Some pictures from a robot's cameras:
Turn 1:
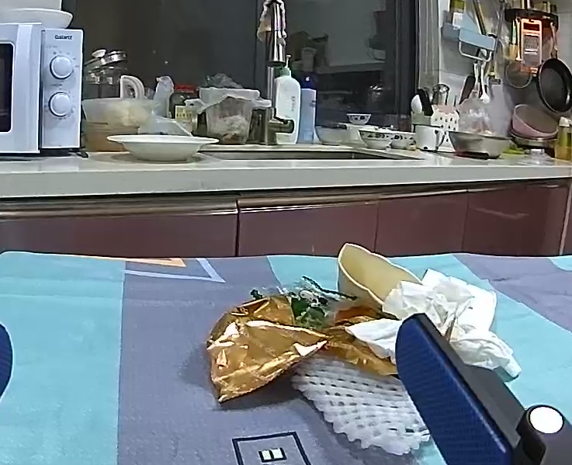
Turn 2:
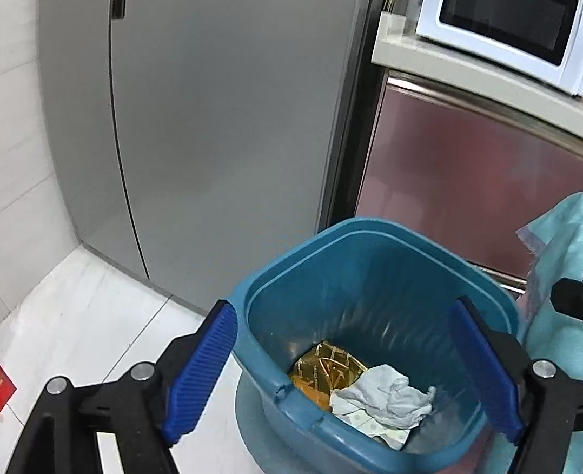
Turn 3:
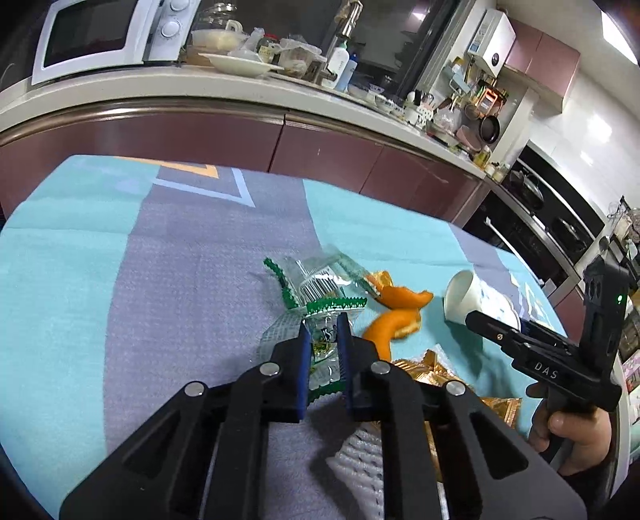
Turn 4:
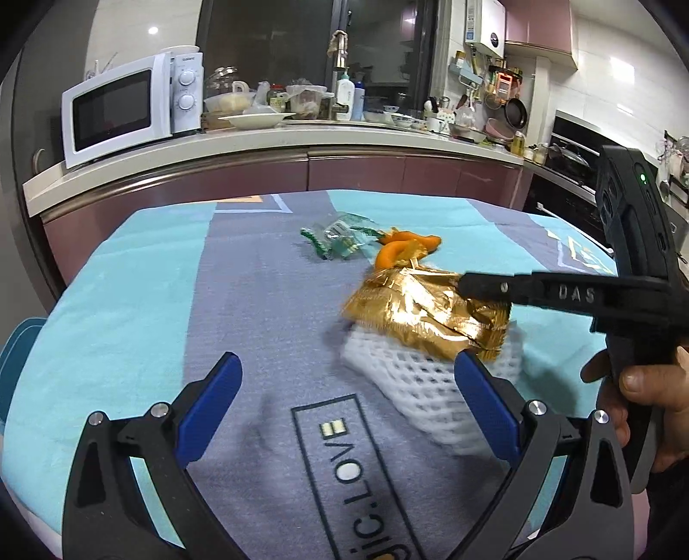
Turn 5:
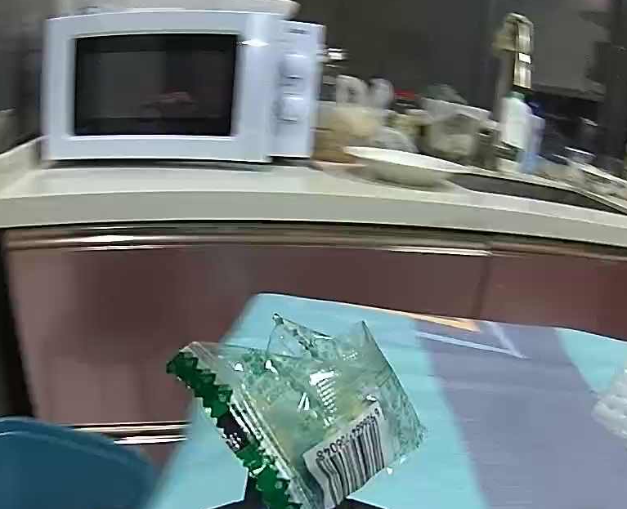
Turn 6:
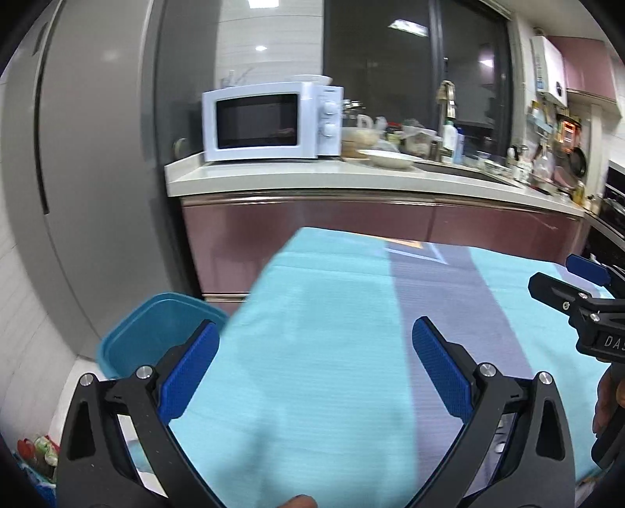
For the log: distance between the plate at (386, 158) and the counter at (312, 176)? About 10.8 in.
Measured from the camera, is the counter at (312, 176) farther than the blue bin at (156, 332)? Yes.
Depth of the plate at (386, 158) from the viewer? The depth is 27.3 in.
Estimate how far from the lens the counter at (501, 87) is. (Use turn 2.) Depth: 16.0 in.
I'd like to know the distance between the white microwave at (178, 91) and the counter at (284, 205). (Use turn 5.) Roughly 11.1 in in a straight line.
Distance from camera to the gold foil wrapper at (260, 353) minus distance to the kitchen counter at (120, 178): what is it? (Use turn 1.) Depth difference is -16.1 in.
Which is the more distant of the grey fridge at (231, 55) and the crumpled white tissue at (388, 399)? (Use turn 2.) The grey fridge is further.
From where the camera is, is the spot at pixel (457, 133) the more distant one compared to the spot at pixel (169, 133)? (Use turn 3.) Yes.
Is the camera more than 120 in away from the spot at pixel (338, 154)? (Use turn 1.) No.
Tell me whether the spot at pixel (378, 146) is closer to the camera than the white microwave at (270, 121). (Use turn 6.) No.
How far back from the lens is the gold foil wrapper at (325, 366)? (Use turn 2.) Roughly 14.5 in from the viewpoint.
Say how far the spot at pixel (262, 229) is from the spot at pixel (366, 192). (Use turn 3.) Somewhere around 25.8 in.
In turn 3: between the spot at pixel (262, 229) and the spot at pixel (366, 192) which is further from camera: The spot at pixel (366, 192) is further away.
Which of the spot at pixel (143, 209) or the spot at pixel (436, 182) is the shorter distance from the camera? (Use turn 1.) Pretty sure it's the spot at pixel (143, 209).
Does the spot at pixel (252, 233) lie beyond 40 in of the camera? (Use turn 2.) No.
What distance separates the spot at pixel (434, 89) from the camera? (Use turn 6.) I'd estimate 42.1 in.
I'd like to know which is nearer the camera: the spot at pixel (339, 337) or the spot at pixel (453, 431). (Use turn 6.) The spot at pixel (453, 431), it seems.
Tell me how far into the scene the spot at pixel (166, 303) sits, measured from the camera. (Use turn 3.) 5.0 in from the camera.
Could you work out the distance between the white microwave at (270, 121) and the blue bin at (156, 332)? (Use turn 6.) About 25.8 in apart.
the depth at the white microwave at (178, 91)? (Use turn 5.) Around 30.4 in.
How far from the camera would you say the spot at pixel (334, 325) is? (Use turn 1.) It's about 13.7 in away.
